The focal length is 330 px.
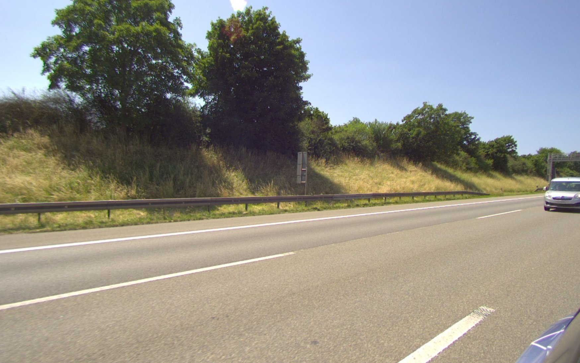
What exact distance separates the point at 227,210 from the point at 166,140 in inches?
349

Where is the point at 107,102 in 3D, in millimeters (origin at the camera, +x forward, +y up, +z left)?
(21855, 5117, 12361)

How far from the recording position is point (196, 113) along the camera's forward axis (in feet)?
81.3

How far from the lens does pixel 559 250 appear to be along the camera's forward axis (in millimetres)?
7448

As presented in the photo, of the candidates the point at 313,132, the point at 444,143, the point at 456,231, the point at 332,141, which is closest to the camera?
the point at 456,231

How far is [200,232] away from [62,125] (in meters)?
14.7

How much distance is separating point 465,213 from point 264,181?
38.5 feet

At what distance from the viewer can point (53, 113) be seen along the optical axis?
18.5 m

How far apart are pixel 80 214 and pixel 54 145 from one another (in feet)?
21.6

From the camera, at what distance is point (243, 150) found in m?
26.5

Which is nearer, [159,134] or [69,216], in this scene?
[69,216]

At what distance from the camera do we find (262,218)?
13.0m

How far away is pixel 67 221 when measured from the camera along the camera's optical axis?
34.6 feet

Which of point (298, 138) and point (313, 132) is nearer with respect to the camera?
point (298, 138)

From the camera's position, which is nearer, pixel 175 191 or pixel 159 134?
pixel 175 191

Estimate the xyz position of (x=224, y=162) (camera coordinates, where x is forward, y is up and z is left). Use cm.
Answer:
(2293, 127, 459)

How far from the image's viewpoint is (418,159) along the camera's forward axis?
157 ft

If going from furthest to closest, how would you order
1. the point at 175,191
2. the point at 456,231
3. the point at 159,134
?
the point at 159,134, the point at 175,191, the point at 456,231

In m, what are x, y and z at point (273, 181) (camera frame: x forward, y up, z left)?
(22.73, -0.01, 1.16)

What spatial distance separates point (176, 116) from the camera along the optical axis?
2332cm

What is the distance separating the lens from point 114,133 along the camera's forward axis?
67.0 feet

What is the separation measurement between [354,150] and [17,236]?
32683mm

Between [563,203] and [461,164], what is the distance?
37539 millimetres
